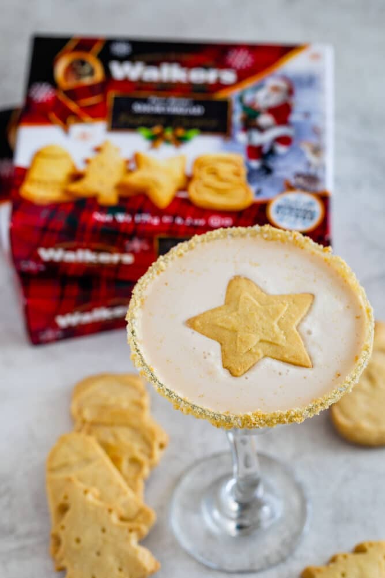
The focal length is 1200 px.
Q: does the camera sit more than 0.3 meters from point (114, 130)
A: Yes
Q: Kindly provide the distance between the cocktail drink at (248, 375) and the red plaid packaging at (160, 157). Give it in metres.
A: 0.193 meters
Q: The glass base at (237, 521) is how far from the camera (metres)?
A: 0.635 meters
